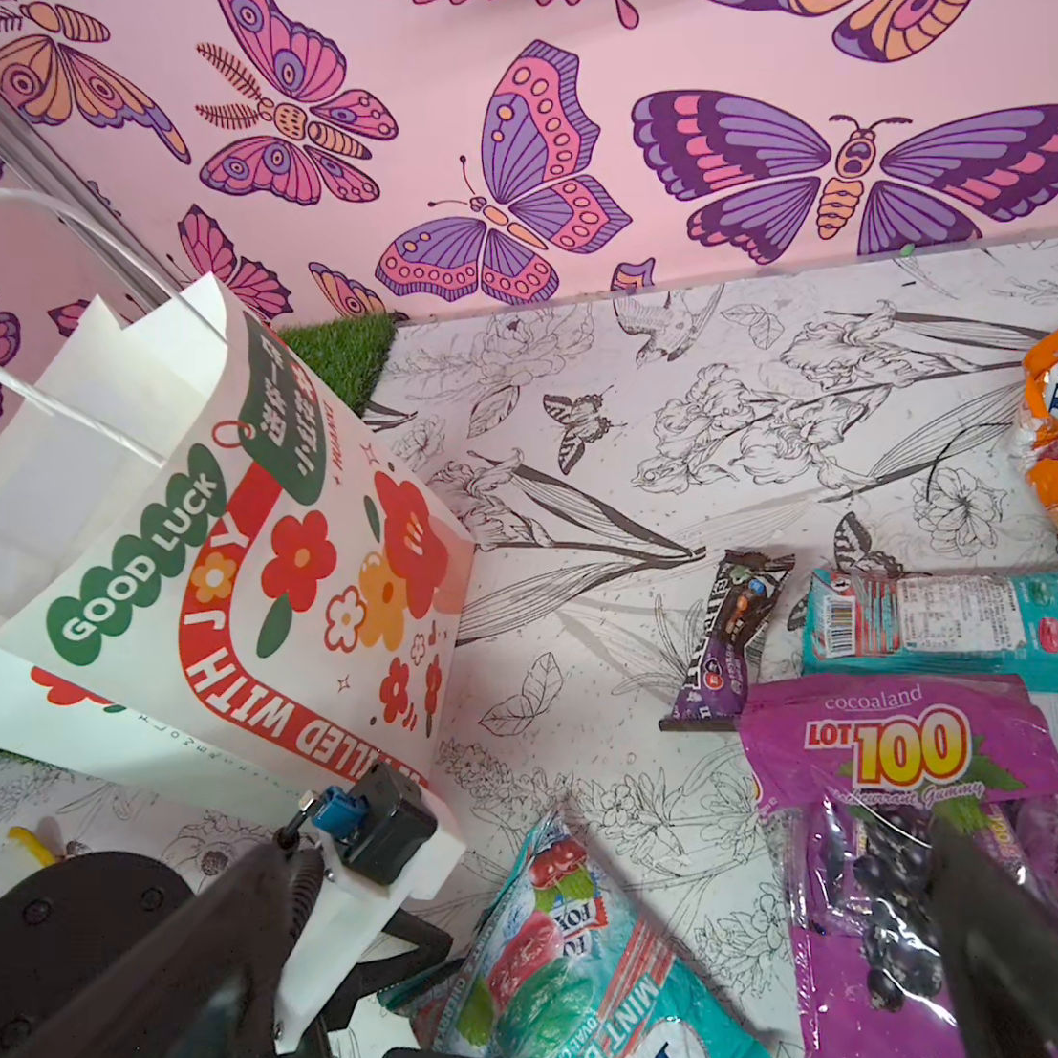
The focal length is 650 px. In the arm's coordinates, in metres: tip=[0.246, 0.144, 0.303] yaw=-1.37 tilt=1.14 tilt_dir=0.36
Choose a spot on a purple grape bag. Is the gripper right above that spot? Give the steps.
Purple grape bag: pixel (873, 754)
Spot straight below the gripper: (797, 994)
Error right in the image ≈ 0.052 m
Error up in the image ≈ 0.078 m
Image right, in the arm's axes = (cos(yaw), sin(yaw)) = (cos(-1.37), sin(-1.37)) = (0.199, -0.980)
Image up, in the arm's axes = (-sin(yaw), cos(yaw)) = (0.980, 0.199)
Move = error right · image right + error up · image up = 0.052 · (0.199, -0.980) + 0.078 · (0.980, 0.199) = (0.087, -0.035) m
Goal = tip + move = (0.246, 0.144) + (0.087, -0.035) = (0.333, 0.109) m
Distance to move = √(0.087² + (-0.035)²) = 0.094 m
Lined up (within 0.02 m)? 0.094 ≥ 0.02, so no
